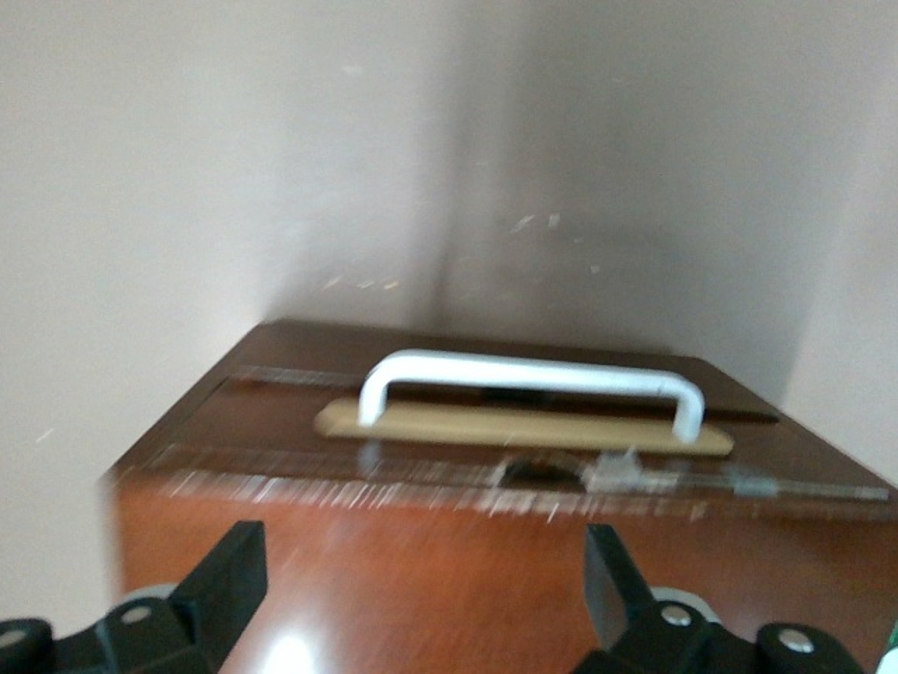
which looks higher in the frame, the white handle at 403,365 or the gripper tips the white handle at 403,365
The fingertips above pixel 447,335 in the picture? nope
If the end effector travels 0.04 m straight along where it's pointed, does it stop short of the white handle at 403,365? yep
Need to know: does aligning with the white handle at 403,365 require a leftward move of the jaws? yep
